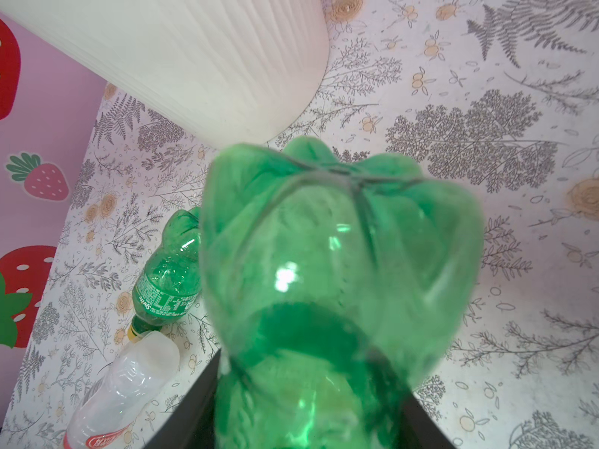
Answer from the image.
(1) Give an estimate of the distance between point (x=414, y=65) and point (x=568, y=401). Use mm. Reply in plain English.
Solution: Just about 283 mm.
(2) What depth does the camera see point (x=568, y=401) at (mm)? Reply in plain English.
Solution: I'd estimate 166 mm.
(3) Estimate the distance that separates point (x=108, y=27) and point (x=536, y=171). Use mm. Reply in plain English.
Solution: The distance is about 323 mm.
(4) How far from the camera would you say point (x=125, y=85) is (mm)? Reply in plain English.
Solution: It's 217 mm away.
